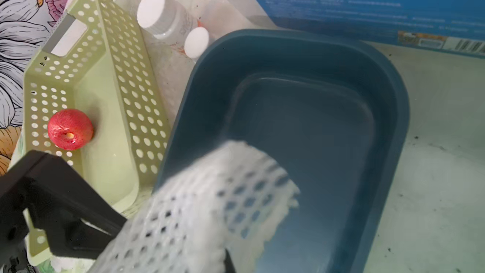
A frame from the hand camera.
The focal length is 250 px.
**Question:** Would shifting the gripper slightly rightward, as seen by the camera, bring it nearer to the bare red apple?
A: no
B: yes
**Answer:** A

**Question:** Pick true or false: in the wrist camera view, the gripper is to the left of the bare red apple.
A: true
B: false
**Answer:** B

